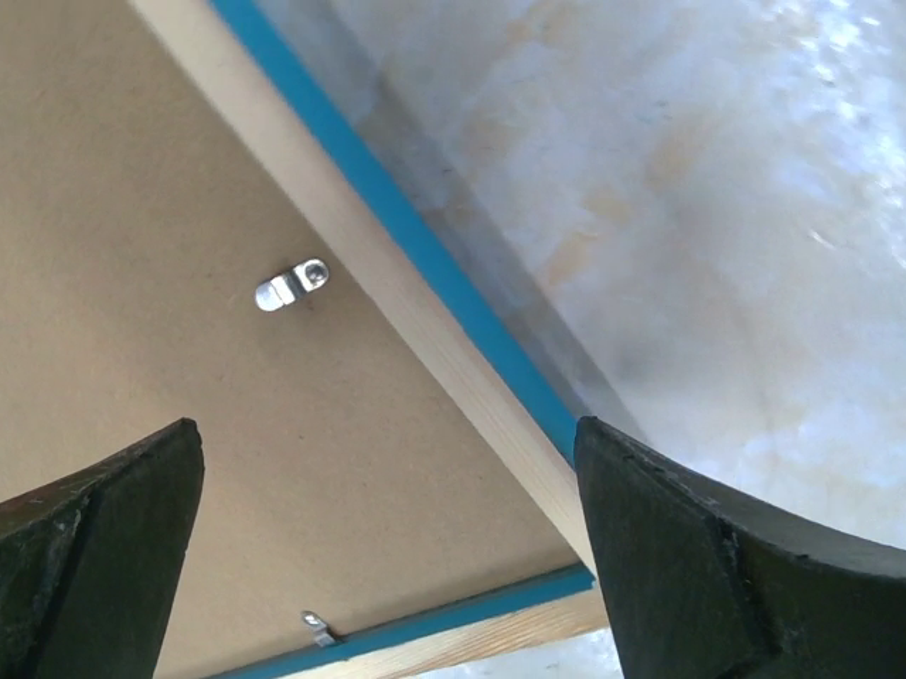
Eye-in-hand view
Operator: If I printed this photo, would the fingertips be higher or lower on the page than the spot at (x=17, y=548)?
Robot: Higher.
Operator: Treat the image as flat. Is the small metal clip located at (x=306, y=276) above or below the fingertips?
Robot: Above.
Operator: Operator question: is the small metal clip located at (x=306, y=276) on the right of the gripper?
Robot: No.
